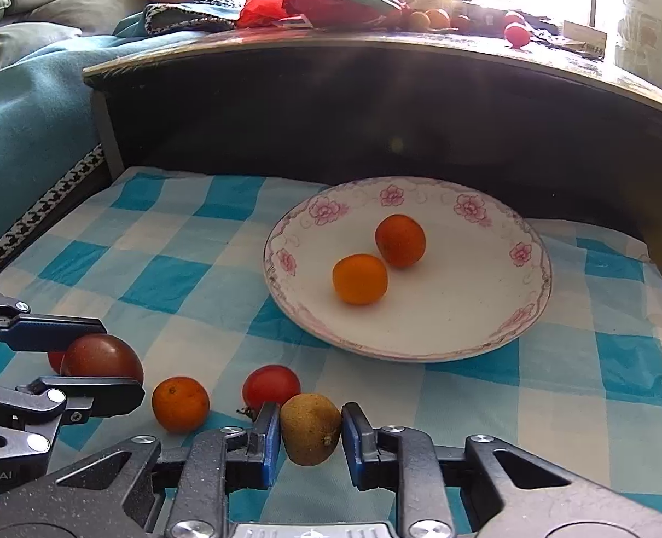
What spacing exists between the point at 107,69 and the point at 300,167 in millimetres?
232

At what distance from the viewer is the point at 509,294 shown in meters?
0.24

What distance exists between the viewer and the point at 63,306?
0.27m

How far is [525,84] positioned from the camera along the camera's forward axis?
24.5 centimetres

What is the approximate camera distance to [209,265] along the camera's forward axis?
30.0 centimetres

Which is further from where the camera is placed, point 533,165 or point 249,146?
point 249,146

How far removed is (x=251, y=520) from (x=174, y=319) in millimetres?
148

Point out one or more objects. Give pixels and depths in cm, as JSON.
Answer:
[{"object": "dark red-brown round fruit", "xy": [102, 358], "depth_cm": 15.2}, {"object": "brown kiwi", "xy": [309, 428], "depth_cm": 12.4}, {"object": "red tomato", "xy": [270, 386], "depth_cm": 18.8}, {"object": "white flowered plate", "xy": [477, 322], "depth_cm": 22.6}, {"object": "teal sofa", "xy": [25, 133], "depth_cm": 31.2}]

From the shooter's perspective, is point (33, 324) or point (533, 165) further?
point (533, 165)

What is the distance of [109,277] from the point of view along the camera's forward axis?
296mm

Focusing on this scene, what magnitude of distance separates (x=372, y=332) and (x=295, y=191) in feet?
0.55

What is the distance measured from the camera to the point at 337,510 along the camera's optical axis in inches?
6.16

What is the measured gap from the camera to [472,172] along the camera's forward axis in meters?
0.31

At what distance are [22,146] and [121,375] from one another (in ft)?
1.06

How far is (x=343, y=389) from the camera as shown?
209mm

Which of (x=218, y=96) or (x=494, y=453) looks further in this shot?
(x=218, y=96)

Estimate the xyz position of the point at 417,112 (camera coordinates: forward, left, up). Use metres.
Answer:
(0.293, -0.067, 0.122)

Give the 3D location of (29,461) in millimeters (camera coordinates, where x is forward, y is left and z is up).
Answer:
(84, 88, -53)
